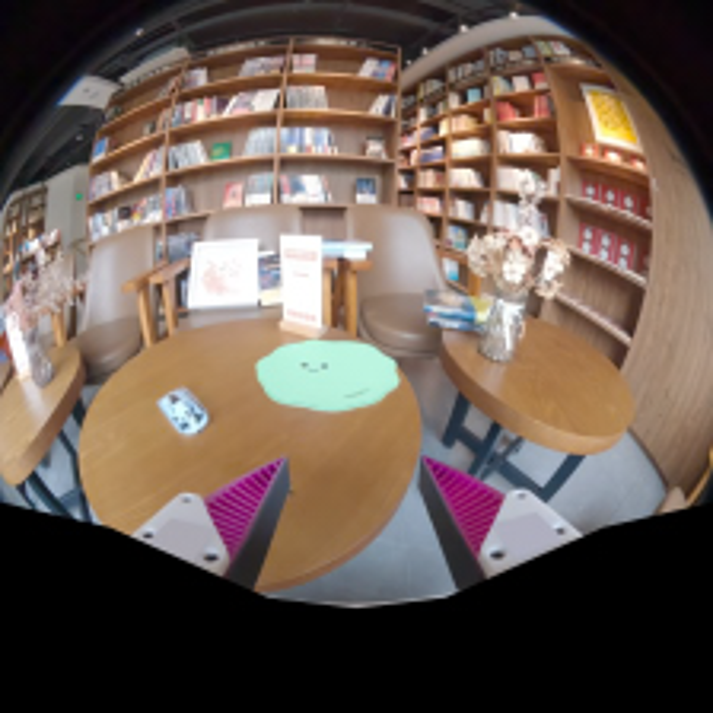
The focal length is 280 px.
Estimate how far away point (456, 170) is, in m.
2.436
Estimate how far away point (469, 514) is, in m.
0.091
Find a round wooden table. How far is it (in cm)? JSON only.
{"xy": [192, 479], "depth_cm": 26.8}
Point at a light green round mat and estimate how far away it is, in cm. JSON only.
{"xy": [329, 377], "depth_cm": 47.4}
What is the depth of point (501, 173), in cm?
180.0
